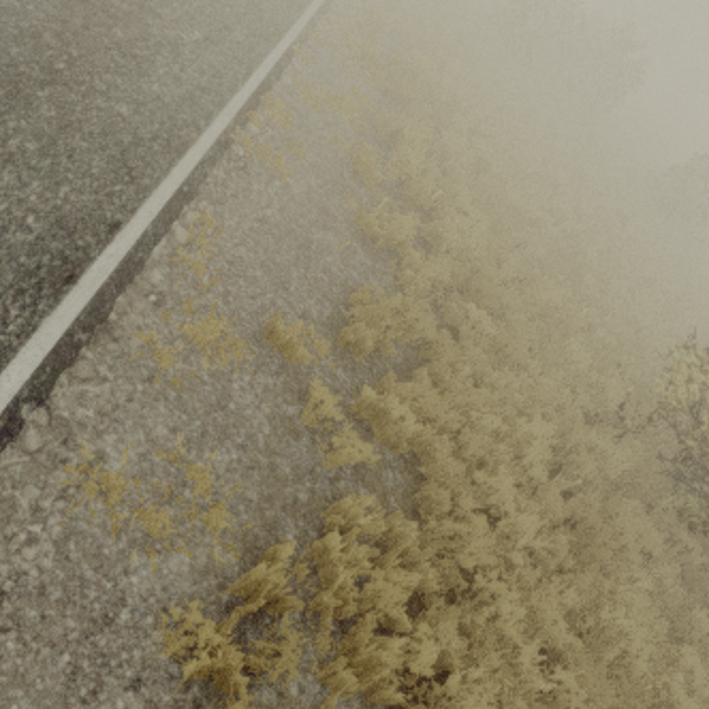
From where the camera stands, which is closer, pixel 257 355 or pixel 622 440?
pixel 257 355

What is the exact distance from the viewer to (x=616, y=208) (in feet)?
62.1

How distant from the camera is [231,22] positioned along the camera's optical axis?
34.1 feet

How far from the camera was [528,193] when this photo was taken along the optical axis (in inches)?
593

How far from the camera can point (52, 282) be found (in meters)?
5.57

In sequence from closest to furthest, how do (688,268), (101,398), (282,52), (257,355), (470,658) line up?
(101,398)
(470,658)
(257,355)
(282,52)
(688,268)

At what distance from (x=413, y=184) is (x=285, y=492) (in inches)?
239

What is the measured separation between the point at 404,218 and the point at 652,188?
18310 millimetres

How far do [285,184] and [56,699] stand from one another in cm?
638

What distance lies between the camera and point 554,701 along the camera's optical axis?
22.6 feet

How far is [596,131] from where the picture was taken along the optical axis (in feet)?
85.7

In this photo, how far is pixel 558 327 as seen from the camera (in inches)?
495

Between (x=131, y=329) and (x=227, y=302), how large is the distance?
4.08 feet

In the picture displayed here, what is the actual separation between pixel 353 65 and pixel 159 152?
732cm

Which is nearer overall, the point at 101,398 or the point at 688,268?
the point at 101,398

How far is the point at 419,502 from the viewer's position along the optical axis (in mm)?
7487

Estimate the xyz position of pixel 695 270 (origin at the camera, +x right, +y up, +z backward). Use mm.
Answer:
(10688, 2747, -21251)

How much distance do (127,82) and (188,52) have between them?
1.71 meters

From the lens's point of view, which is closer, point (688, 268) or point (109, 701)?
point (109, 701)

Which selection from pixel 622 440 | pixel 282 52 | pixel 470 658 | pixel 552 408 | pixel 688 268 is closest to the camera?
pixel 470 658

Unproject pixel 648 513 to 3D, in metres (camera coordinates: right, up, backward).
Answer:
(4.40, -2.28, -10.80)

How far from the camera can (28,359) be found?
201 inches

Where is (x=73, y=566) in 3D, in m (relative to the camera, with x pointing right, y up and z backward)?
(-1.82, -1.33, -4.76)
